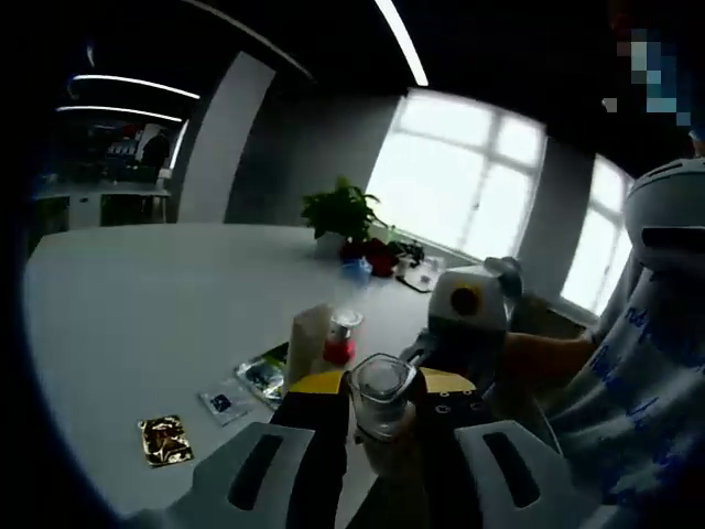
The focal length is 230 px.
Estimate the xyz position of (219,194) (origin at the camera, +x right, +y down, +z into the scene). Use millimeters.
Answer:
(-1889, -941, 2252)

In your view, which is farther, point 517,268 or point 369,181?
point 369,181

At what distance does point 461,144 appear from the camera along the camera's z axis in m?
2.045

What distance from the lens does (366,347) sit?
0.473 m

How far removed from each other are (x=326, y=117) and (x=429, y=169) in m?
1.492

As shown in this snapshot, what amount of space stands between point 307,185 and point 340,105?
1139 mm

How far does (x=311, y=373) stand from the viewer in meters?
0.187

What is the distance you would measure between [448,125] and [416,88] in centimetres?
64.1

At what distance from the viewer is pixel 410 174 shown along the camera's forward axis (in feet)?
7.429

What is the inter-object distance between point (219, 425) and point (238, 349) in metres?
0.155

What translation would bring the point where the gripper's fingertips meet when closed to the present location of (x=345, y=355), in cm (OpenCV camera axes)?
(-2.8, 3.4, 10.2)

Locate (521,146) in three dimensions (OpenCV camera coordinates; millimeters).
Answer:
(1517, -1313, 1820)

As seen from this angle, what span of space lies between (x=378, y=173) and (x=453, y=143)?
0.875m

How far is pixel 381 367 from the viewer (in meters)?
0.109

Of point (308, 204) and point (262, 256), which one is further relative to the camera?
point (308, 204)

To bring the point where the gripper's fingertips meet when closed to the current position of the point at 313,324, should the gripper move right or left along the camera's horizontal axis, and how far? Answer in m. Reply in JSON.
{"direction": "left", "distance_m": 0.046}

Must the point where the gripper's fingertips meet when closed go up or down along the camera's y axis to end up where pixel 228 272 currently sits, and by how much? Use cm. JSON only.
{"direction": "up", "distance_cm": 4.9}

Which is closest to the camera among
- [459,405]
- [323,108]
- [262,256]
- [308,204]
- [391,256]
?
[459,405]

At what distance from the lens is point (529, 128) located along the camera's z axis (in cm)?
173.6

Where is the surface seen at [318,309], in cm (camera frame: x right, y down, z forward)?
(-4.5, 2.9, 18.0)

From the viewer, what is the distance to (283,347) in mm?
376

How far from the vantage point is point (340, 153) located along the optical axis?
8.012ft

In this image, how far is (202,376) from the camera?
0.237 metres

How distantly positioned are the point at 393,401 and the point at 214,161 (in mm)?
2938

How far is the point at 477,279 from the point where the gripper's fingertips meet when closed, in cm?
11.3

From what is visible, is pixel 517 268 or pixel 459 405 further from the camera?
pixel 517 268

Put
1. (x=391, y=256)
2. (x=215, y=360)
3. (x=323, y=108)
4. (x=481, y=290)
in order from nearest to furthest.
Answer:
(x=481, y=290) < (x=215, y=360) < (x=391, y=256) < (x=323, y=108)
